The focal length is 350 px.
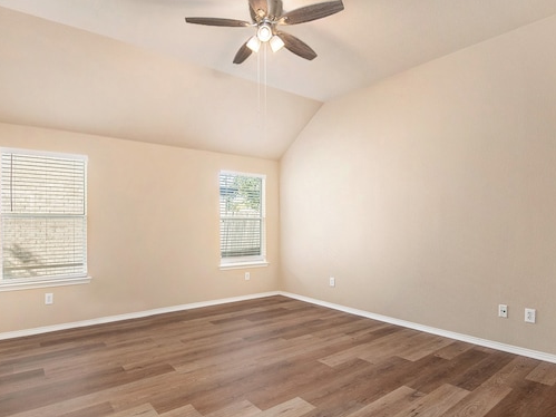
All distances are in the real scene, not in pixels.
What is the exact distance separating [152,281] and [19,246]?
62.3 inches

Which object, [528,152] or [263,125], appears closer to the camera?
[528,152]

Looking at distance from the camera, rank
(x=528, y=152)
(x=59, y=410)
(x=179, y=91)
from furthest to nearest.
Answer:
(x=179, y=91) > (x=528, y=152) > (x=59, y=410)

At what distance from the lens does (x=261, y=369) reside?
2.95 metres

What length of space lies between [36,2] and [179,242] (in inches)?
122

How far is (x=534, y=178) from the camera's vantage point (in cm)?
332

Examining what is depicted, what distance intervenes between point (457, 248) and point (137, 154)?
13.2ft

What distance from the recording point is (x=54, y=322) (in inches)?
154

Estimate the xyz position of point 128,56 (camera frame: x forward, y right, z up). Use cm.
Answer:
(355, -152, 155)

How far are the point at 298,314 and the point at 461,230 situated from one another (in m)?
2.24

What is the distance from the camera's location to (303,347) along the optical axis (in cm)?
350

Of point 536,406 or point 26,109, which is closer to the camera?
point 536,406

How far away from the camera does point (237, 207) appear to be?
5667 millimetres

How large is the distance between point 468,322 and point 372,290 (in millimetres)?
1157

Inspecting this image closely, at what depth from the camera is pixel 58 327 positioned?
12.9 feet

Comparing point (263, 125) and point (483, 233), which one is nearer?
point (483, 233)

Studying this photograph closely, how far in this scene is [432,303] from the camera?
399 centimetres

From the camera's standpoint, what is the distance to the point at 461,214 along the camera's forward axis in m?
3.79

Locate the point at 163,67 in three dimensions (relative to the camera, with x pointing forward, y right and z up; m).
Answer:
(3.83, -1.26, 1.54)

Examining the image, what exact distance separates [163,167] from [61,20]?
214 cm

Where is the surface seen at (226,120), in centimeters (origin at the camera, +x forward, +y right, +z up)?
(487, -72, 121)

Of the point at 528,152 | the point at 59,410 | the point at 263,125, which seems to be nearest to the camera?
the point at 59,410

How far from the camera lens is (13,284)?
3.67m
